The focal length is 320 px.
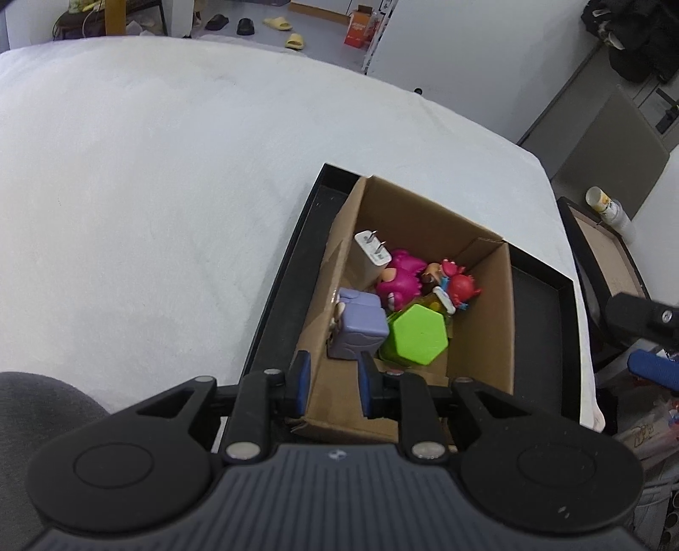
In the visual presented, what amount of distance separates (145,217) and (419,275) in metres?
0.271

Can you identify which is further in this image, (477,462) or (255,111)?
(255,111)

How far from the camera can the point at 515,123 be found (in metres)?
1.265

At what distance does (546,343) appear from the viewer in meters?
0.340

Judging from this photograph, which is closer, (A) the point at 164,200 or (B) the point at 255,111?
(A) the point at 164,200

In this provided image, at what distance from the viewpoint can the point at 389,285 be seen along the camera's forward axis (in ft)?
0.837

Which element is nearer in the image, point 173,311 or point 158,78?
point 173,311

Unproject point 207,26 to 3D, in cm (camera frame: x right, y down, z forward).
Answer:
(-79.0, -153.8, 129.7)

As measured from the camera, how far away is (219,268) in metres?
0.271

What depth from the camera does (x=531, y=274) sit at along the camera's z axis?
0.387m

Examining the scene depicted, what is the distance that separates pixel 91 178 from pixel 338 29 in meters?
2.219

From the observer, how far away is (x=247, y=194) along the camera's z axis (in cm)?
31.9

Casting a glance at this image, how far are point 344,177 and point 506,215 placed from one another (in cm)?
28.1

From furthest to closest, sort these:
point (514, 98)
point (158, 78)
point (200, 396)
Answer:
point (514, 98) > point (158, 78) > point (200, 396)

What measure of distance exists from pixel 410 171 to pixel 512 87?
1259 mm

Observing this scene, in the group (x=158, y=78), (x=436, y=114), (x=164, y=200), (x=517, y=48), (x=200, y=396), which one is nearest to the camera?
(x=200, y=396)

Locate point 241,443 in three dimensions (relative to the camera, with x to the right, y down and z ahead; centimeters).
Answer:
(-2.2, 3.5, 6.1)

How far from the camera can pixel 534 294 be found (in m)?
0.375

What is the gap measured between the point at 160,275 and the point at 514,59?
156.6 centimetres

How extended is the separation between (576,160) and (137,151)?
896 millimetres

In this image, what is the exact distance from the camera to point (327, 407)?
211 mm

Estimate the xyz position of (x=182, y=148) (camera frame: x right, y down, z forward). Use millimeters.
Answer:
(-192, -166, 327)

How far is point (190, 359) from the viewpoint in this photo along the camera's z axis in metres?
0.227
